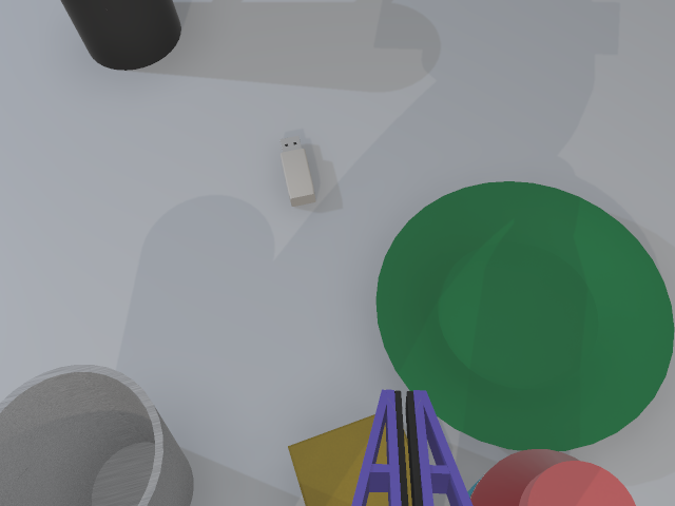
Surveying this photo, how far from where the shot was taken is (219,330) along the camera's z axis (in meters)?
0.338

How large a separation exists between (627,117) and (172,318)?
0.299m

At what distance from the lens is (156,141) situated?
40.0 cm

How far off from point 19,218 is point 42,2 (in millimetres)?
189

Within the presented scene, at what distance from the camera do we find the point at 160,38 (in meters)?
0.422

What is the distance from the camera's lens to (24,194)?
386 millimetres

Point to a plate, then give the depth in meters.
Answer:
(525, 316), 0.327 meters

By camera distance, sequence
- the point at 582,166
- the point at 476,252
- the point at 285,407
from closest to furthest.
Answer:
the point at 285,407
the point at 476,252
the point at 582,166

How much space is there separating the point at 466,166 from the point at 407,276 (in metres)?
0.089

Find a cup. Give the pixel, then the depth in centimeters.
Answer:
(77, 446), 28.2 centimeters

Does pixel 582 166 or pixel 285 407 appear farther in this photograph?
pixel 582 166

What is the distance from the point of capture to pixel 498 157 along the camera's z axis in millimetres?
380

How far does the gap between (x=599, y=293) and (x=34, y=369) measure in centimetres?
30.1

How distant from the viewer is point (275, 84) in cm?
41.7

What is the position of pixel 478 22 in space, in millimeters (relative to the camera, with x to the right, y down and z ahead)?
(97, -159, 433)

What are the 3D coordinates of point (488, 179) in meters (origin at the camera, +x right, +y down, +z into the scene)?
(0.090, -0.044, 0.373)

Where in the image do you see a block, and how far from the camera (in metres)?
(339, 465), 0.274 metres

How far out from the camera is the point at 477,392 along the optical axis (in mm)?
305

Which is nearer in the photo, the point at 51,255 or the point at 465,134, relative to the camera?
the point at 51,255

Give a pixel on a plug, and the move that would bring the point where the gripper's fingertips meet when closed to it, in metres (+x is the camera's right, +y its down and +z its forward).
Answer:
(296, 172), offset (-0.037, -0.076, 0.248)

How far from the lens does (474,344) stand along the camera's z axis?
322 millimetres
